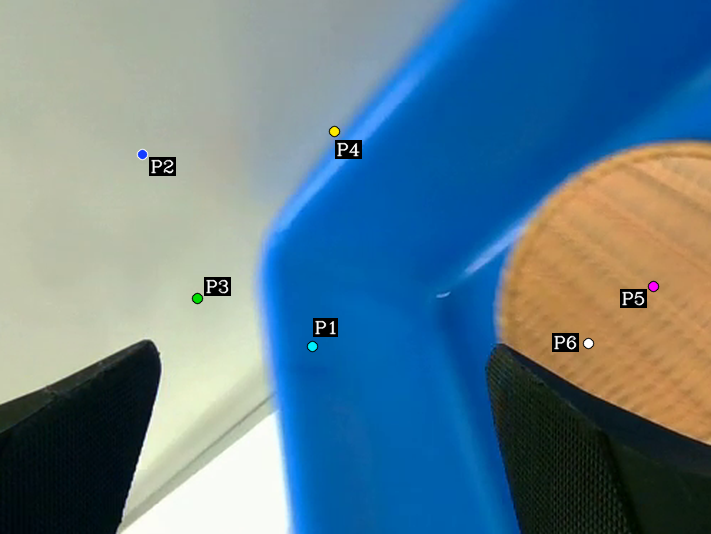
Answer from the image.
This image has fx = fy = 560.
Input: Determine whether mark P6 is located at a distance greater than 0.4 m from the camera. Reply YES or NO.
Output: NO
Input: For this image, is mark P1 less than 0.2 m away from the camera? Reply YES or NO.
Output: NO
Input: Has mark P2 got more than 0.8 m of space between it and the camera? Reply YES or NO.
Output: NO
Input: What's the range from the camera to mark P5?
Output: roughly 0.31 m
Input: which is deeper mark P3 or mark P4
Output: mark P3
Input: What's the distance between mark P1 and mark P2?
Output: roughly 0.17 m
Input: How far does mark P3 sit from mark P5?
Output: roughly 0.35 m
